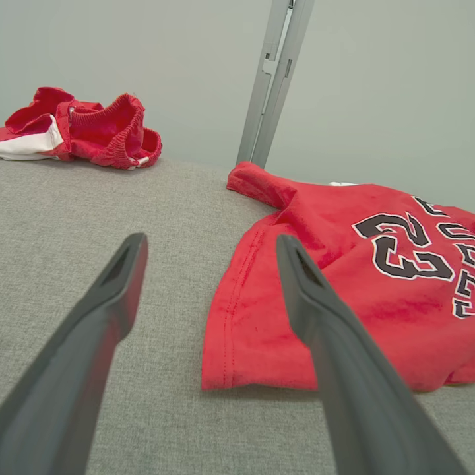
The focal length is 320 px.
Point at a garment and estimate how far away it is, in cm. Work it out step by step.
Pixel: (62, 129)
Endpoints: (6, 121), (157, 134)
Size in pixels = sqrt((157 - 6)**2 + (134 - 121)**2) = 152 px
Physical size ~ 18.8 cm
Distance from the camera = focal length * physical size / size in pixels = 320 * 18.8 / 152 = 39.6 cm
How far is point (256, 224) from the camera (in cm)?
32.6
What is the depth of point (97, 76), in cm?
68.6
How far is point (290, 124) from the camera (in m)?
0.735
